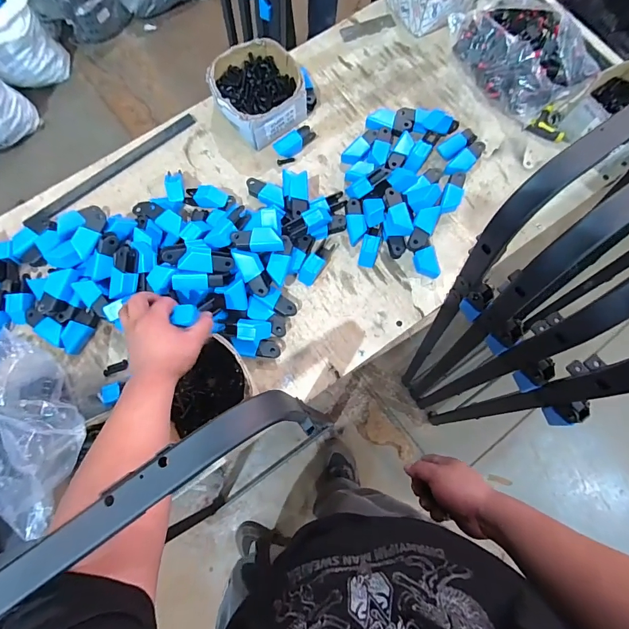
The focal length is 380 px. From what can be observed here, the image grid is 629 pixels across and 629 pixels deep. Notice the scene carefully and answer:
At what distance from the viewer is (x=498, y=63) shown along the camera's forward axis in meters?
0.763

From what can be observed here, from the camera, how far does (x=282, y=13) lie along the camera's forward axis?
2.359ft

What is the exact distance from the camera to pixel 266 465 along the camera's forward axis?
136.0cm

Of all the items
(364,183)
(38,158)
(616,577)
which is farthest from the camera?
(38,158)

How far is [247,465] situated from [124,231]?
0.981 metres

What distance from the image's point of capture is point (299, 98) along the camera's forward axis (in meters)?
0.709

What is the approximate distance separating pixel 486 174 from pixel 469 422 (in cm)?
94.2

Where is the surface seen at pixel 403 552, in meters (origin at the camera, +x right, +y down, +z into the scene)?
(0.081, 0.215, 0.342)

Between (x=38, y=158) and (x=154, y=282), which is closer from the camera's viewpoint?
(x=154, y=282)

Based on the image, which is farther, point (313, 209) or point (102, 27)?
point (102, 27)

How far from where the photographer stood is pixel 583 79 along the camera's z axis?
77.5 cm

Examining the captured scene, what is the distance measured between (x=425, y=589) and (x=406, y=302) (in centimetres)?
45.4

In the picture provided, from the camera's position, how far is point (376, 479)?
133.9 cm

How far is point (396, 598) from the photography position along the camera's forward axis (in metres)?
0.291

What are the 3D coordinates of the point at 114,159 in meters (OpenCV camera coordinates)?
(-0.399, -0.309, 0.748)

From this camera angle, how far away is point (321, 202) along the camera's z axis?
69.0cm

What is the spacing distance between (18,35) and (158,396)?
2011 millimetres

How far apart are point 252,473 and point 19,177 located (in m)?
1.724

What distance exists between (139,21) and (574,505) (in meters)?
2.999

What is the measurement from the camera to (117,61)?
1.844 m

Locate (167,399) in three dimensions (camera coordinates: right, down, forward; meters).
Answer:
(-0.187, 0.108, 0.484)

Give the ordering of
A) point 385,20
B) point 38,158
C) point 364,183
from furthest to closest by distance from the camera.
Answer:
point 38,158
point 385,20
point 364,183

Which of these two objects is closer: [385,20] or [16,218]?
[16,218]
